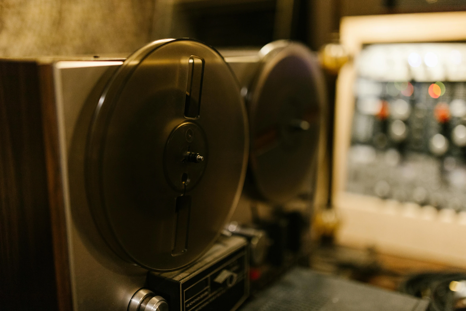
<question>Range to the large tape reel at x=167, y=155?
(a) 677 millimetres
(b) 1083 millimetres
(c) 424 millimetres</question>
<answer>c</answer>
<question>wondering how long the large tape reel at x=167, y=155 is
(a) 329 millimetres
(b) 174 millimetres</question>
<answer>b</answer>
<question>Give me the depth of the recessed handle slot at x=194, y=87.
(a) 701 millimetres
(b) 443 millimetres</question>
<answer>b</answer>
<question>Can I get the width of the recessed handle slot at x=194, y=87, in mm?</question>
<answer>12 millimetres</answer>
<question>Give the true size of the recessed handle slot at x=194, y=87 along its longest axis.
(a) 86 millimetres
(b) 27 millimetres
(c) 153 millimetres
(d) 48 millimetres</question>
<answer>d</answer>
